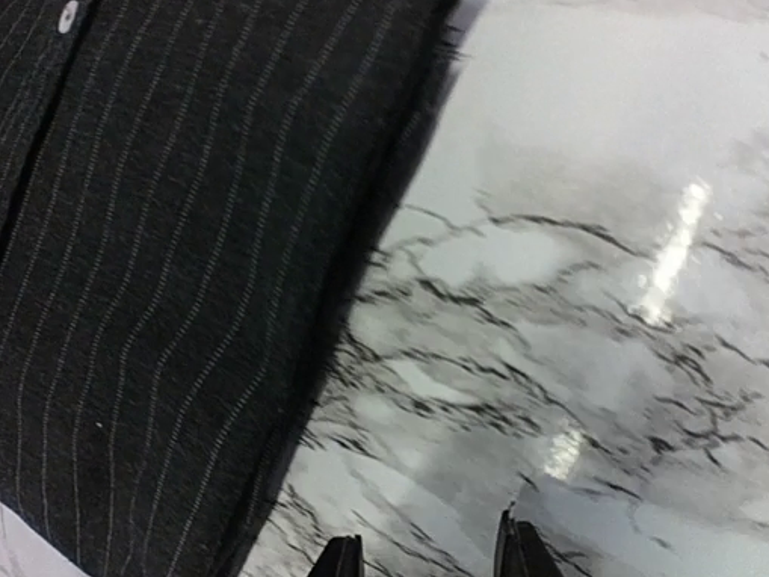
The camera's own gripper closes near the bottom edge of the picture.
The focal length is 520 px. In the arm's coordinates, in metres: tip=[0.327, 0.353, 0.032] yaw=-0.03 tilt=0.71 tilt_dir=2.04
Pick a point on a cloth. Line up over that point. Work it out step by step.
Cloth: at (106, 337)
Going straight down, the gripper lands at: (449, 531)
Offset right in the picture ≈ -0.104 m
Offset up in the picture ≈ 0.047 m
Picture right, in the arm's axes = (cos(yaw), sin(yaw)) = (cos(-0.03), sin(-0.03)) = (1.000, -0.030)
Picture up, in the arm's axes = (-sin(yaw), cos(yaw)) = (0.030, 1.000)
Move = offset right × picture right + offset up × picture up = -0.104 × (1.000, -0.030) + 0.047 × (0.030, 1.000) = (-0.103, 0.050) m
Target = tip + move = (0.327, 0.353) + (-0.103, 0.050) = (0.224, 0.403) m
Distance to move = √((-0.103)² + 0.050²) = 0.114 m
Already lined up (within 0.02 m)? 0.114 ≥ 0.02, so no
